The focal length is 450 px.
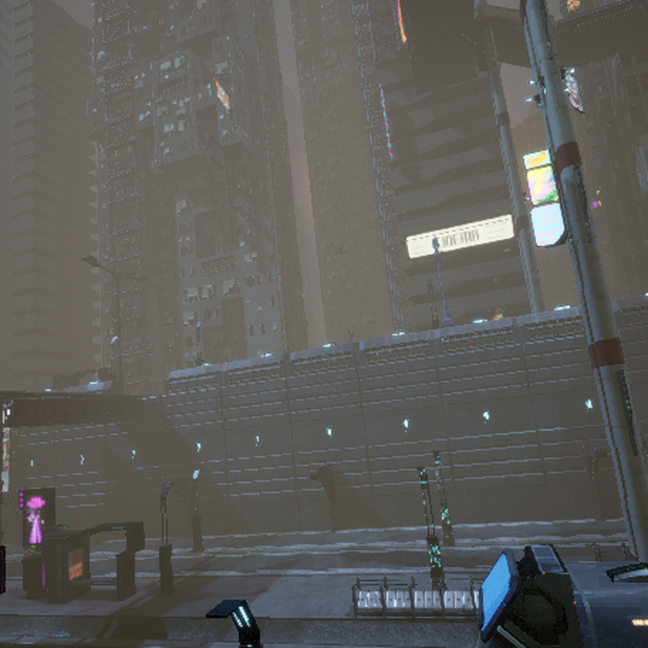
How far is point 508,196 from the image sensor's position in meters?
46.3

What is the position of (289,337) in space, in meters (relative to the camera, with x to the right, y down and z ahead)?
(-4.18, 1.75, 55.88)

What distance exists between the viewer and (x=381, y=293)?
7599 centimetres

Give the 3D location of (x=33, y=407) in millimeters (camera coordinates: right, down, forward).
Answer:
(-19686, 5706, 31263)

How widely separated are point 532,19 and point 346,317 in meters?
57.1

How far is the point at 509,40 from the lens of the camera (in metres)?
42.5

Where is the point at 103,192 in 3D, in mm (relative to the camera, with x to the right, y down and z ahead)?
(-30607, -18139, 65077)

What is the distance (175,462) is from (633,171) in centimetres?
4990

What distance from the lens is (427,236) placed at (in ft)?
151

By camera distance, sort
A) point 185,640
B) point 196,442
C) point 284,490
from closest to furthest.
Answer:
point 185,640 < point 284,490 < point 196,442

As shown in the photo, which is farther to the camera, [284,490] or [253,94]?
[253,94]

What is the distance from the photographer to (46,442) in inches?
1710

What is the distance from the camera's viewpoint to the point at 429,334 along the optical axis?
3455 centimetres

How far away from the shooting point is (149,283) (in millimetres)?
61673

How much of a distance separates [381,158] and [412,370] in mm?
37379

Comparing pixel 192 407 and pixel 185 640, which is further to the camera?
pixel 192 407

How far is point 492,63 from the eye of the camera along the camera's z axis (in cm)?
3853

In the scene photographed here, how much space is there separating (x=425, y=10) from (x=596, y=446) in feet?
121

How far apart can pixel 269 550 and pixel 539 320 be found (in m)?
24.6

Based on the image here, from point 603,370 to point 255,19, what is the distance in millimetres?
65566

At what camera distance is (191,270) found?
193ft

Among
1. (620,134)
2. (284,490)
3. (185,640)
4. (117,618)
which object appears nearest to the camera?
(185,640)

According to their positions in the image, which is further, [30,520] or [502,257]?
[502,257]
